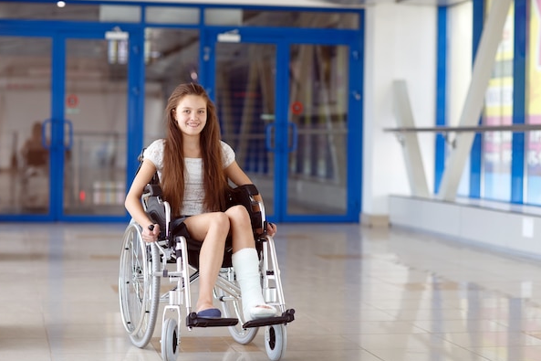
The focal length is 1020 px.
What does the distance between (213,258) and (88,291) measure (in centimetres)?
205

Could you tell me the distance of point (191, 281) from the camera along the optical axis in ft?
13.4

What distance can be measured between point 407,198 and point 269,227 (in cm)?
632

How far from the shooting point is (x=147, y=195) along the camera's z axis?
433cm

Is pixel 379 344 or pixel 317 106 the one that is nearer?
pixel 379 344

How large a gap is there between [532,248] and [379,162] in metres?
3.22

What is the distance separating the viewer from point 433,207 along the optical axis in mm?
9677

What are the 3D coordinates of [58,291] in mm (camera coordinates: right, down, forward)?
(-1202, 627, 5805)

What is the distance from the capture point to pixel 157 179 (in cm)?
432

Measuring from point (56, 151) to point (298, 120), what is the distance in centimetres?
261

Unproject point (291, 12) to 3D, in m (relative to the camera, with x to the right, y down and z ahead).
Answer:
(0.22, -1.78, 10.85)

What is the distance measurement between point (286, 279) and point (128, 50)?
16.4 feet

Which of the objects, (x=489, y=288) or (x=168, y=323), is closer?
(x=168, y=323)

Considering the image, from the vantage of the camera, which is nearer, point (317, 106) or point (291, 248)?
point (291, 248)

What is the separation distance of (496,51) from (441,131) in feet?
2.97

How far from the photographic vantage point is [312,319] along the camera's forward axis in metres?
4.97

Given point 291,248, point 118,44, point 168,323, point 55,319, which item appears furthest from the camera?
point 118,44

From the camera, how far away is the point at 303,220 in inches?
435

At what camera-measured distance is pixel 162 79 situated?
10816 millimetres

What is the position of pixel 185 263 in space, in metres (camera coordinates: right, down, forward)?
(-0.32, 0.31, 3.86)

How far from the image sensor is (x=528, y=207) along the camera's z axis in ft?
28.9

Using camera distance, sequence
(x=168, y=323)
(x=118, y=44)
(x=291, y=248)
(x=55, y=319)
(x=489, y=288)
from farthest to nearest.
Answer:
(x=118, y=44) → (x=291, y=248) → (x=489, y=288) → (x=55, y=319) → (x=168, y=323)

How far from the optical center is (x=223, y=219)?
3.98 metres
